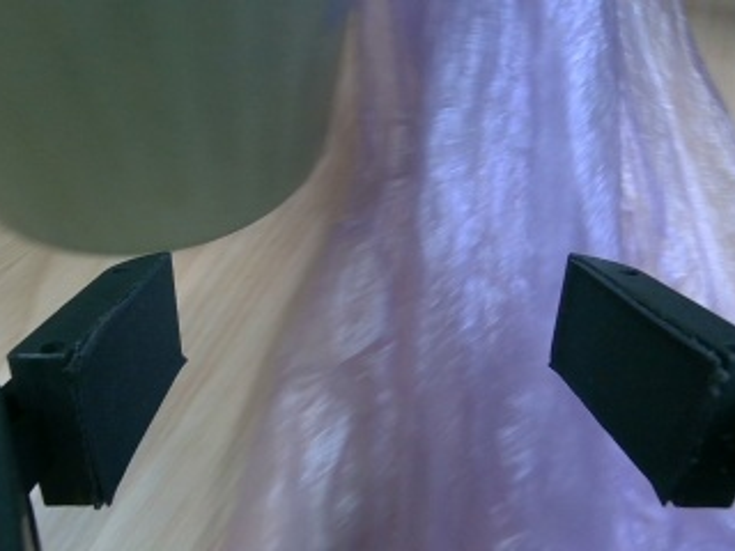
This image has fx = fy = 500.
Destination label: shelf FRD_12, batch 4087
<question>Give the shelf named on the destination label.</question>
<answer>The shelf on the label is FRD_12.</answer>
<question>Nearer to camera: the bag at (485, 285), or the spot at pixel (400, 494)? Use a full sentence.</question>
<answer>For the bag at (485, 285) versus the spot at pixel (400, 494), closer to the camera is the spot at pixel (400, 494).</answer>
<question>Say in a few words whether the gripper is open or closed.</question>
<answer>The gripper is open</answer>
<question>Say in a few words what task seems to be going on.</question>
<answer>Possibly picking up shiny, filmy material</answer>
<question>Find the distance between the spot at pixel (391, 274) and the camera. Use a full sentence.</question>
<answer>The camera sees the spot at pixel (391, 274) at a depth of 7.3 in.</answer>
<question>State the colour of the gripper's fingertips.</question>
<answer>The gripper's fingertips are black.</answer>
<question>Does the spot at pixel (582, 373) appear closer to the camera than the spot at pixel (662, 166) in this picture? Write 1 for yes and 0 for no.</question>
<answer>1</answer>
